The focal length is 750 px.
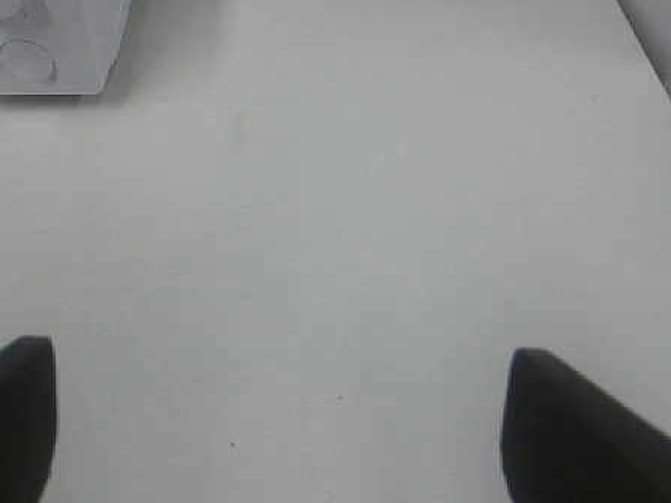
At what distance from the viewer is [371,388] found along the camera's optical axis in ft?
1.291

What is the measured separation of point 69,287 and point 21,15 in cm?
17.8

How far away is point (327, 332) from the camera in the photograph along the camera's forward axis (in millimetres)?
414

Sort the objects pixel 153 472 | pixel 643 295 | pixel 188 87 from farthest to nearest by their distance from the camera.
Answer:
pixel 188 87
pixel 643 295
pixel 153 472

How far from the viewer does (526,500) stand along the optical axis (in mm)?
119

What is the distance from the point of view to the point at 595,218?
46.9cm

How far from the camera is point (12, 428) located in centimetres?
9.6

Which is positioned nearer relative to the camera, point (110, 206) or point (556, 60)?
point (110, 206)

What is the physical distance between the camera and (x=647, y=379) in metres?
0.402

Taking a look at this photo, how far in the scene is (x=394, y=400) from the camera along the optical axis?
0.390 m

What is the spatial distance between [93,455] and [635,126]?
1.314ft

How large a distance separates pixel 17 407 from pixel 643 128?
0.502m

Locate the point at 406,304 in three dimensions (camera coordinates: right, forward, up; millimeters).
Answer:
(39, 426, -29)

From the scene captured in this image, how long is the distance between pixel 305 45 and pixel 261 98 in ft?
0.229

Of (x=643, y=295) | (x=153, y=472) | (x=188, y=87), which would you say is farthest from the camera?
(x=188, y=87)

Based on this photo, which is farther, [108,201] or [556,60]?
[556,60]

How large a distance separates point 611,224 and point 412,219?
4.68 inches

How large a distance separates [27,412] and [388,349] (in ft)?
1.036

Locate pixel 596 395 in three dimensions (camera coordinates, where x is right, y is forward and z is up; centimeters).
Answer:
(3.6, 10.7, -1.9)

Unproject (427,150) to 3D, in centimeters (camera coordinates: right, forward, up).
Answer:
(6.1, 50.4, 6.8)

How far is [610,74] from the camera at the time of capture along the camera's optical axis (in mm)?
555

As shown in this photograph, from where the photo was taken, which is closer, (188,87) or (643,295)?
(643,295)

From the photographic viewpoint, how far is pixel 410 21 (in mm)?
595
